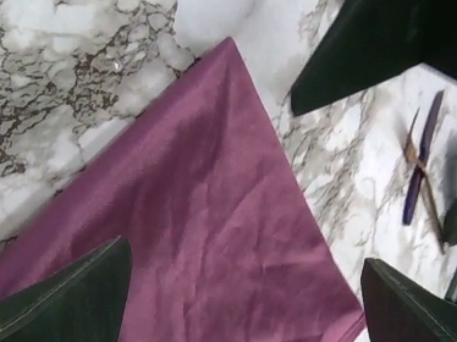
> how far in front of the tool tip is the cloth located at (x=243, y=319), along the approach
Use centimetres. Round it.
5 cm
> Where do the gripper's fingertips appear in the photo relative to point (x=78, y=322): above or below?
above
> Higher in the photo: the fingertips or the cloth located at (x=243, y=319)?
the fingertips
